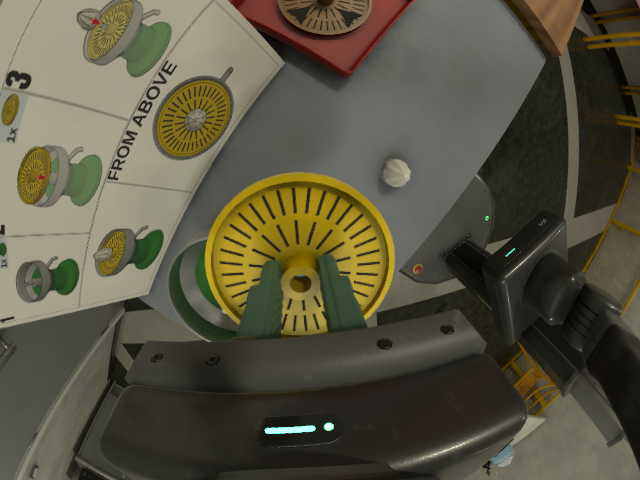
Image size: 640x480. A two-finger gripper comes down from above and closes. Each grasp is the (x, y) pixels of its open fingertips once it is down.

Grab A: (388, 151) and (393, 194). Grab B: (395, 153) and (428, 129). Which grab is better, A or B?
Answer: A

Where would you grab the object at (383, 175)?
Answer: [[374, 174], [412, 169]]

